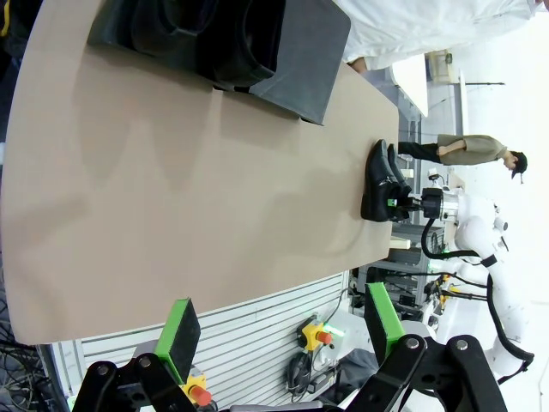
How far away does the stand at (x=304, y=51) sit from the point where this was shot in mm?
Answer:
512 mm
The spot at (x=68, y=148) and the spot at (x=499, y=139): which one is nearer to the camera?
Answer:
the spot at (x=68, y=148)
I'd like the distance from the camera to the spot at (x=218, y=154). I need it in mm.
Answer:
509 mm
